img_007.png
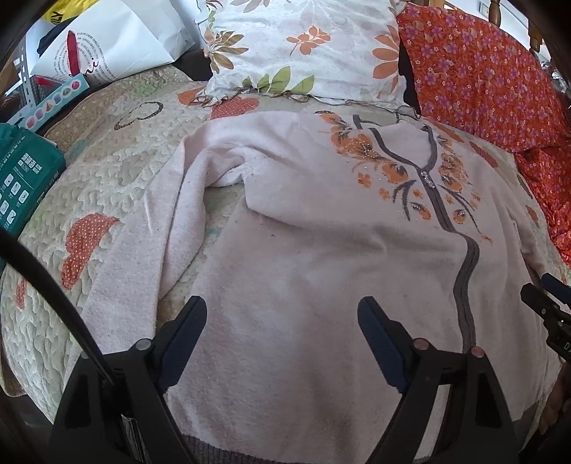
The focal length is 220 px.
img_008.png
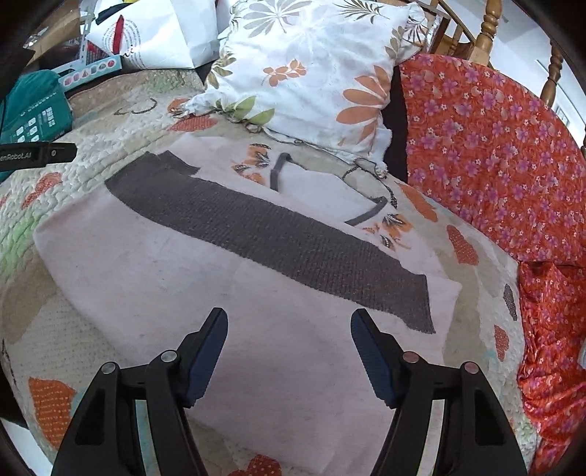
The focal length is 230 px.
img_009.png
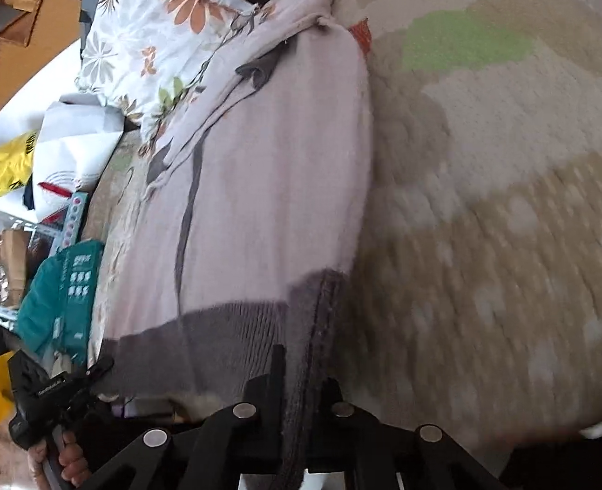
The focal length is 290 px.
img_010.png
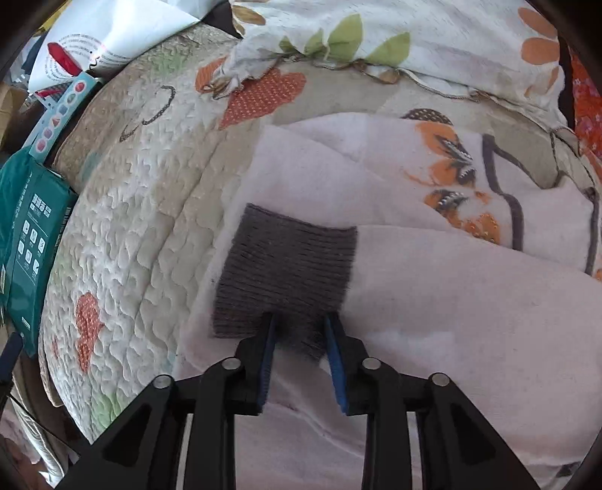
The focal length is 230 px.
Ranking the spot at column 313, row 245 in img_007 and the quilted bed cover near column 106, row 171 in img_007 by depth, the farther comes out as the quilted bed cover near column 106, row 171 in img_007.
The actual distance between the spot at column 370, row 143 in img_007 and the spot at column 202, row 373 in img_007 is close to 30.7 cm.
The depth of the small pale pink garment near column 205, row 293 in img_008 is 15.5 cm.
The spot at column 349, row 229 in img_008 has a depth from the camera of 23.6 cm.
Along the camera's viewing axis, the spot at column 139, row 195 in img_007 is 19.8 cm out.
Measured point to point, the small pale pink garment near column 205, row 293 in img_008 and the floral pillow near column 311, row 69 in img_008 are 39.6 cm apart.
